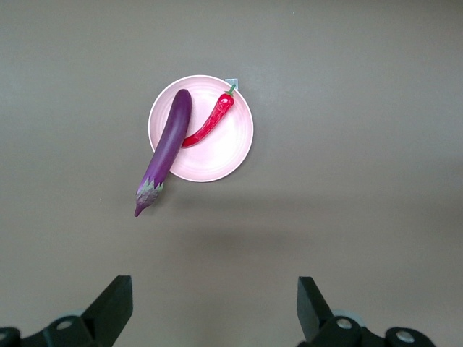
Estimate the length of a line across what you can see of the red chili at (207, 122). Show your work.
Physical size ≈ 13.1 cm
Edges: (188, 147), (232, 93)
Apparent size = sqrt((232 - 188)^2 + (147 - 93)^2) = 70 px
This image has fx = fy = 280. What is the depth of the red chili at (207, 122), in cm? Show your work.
Depth = focal length * physical size / apparent size = 280 * 13.1 / 70 = 52.4 cm
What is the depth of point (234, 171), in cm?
55.4
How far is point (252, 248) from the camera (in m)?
0.573
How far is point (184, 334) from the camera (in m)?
0.606
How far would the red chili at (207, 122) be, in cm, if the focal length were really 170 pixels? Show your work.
Depth = focal length * physical size / apparent size = 170 * 13.1 / 70 = 31.8 cm
